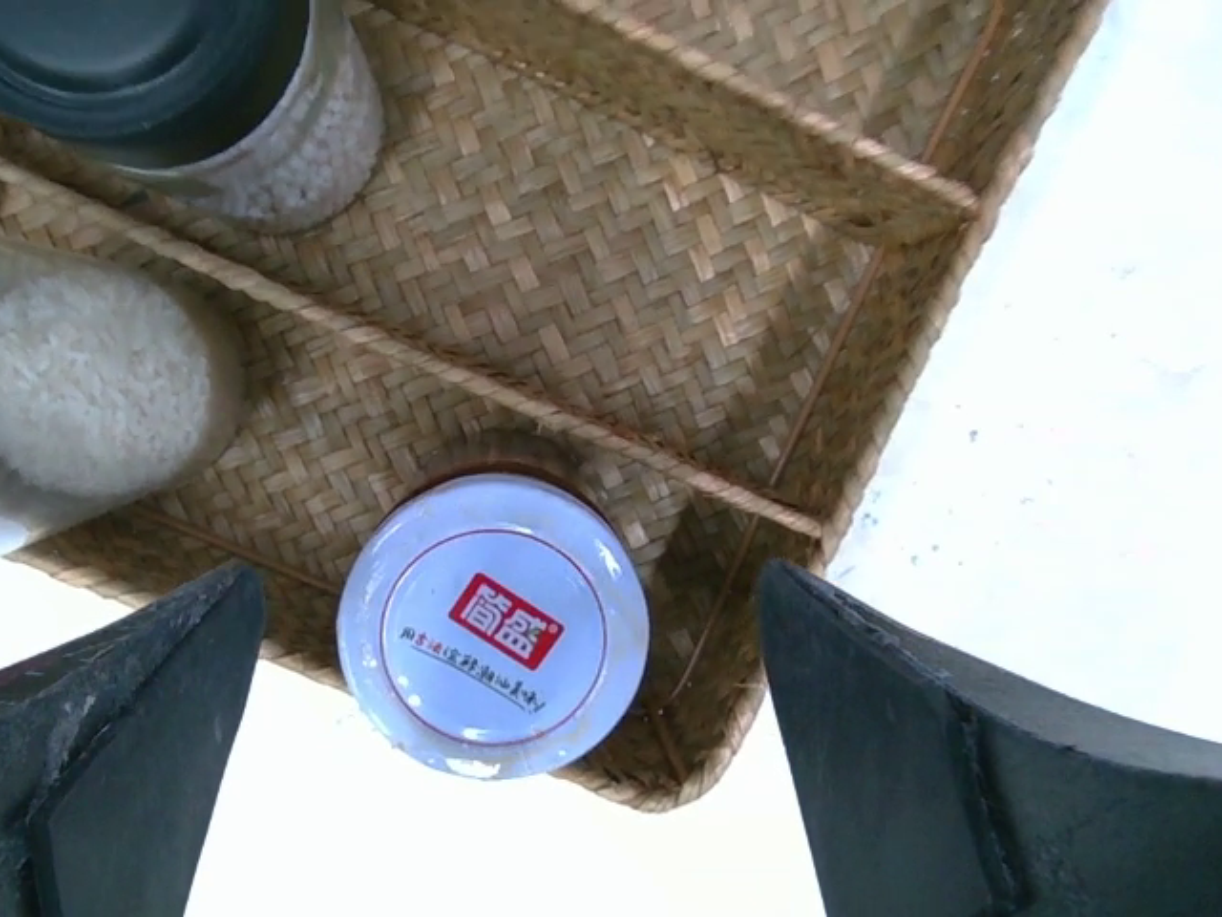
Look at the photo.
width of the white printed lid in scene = 6 centimetres.
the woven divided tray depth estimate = 25 centimetres.
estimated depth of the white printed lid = 16 centimetres.
